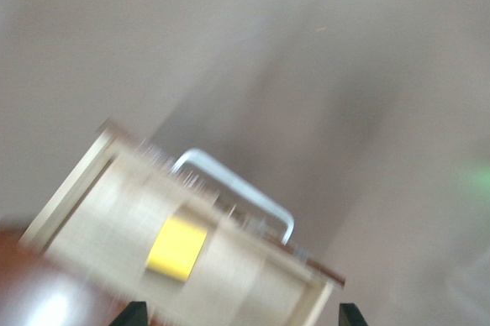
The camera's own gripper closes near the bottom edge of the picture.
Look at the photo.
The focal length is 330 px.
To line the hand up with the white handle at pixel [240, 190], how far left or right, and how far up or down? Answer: 2.8 cm left, then 3.9 cm up
